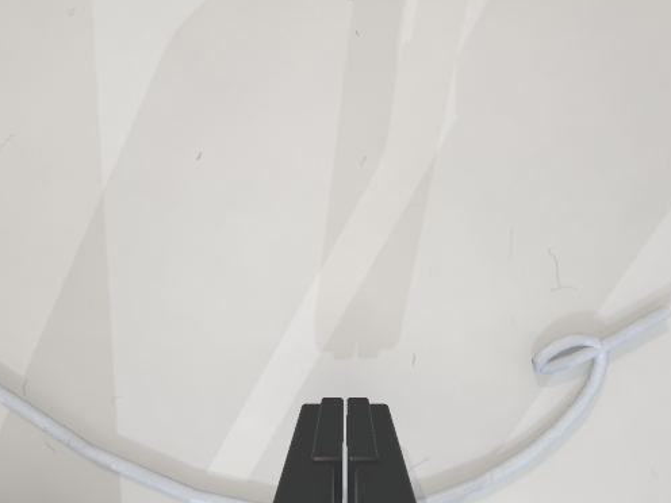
Prompt: Before grasping the surface at column 134, row 375, what lateral and vertical alignment move is needed?
a. left: 75 millimetres / up: 11 millimetres b. right: 75 millimetres / up: 11 millimetres
Response: a.

Prompt: Which is closest to the gripper fingers — the surface at column 223, row 172 or the surface at column 154, row 125?
a. the surface at column 154, row 125 b. the surface at column 223, row 172
Response: b.

Prompt: how far away is the surface at column 134, row 375 from the camera in this shot
a. 67 millimetres b. 125 millimetres
Response: b.

